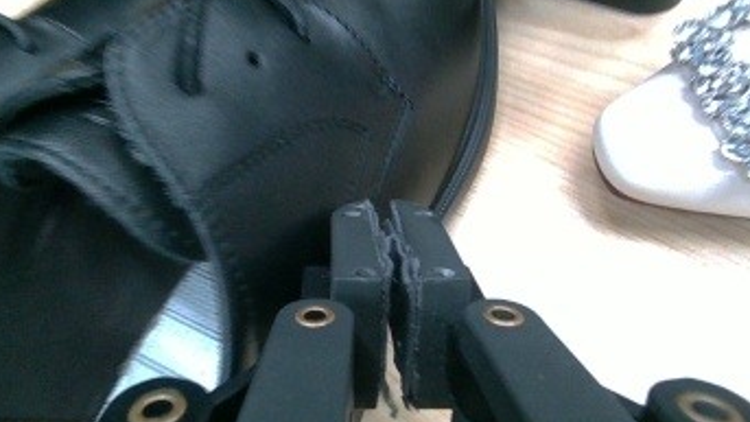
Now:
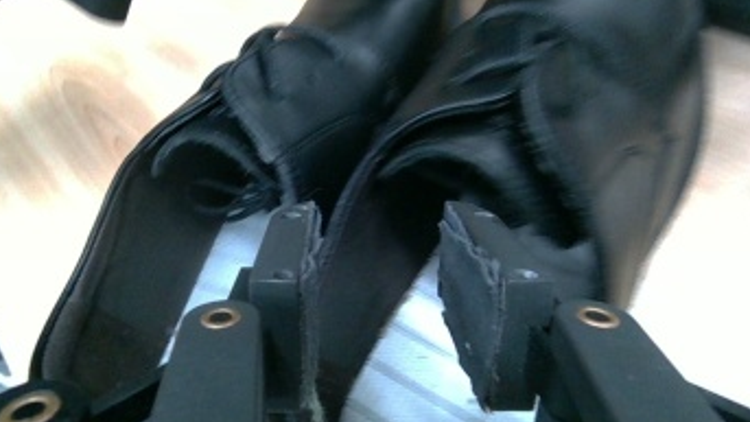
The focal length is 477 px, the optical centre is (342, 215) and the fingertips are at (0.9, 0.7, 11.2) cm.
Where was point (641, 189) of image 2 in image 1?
[365, 168]
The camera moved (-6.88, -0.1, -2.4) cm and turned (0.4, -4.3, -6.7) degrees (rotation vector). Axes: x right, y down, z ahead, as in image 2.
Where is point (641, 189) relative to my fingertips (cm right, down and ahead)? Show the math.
Match in image 1: (365, 168)
Lens distortion: small
Corrected for the turn = (365, 168) rotated by (-0.4, 4.3, 6.7) degrees = (406, 176)
Parallax in x = 406 - 641 = -235 px
Pixels from centre = 406 - 342 = 64 px
Depth = (focal length × move right - pixels from centre × move ahead) / parallax = (477 × (-6.88) - 64 × (-2.4)) / (-235) = (-3281.76 - (-153.6)) / (-235) = -3128.16 / (-235) = 13.3 cm
Right of the camera = (x - centre x) × depth / focal length = (641 - 342) × 13.3 / 477 = 8.3 cm
Down from the camera = (y - centre y) × depth / focal length = (189 - 215) × 13.3 / 477 = -0.7 cm
Offset = (right, down, depth) - fingertips = (8.3, -0.7, 13.3) - (0.9, 0.7, 11.2) = (7.4, -1.4, 2.1) cm
Between the fingers? no
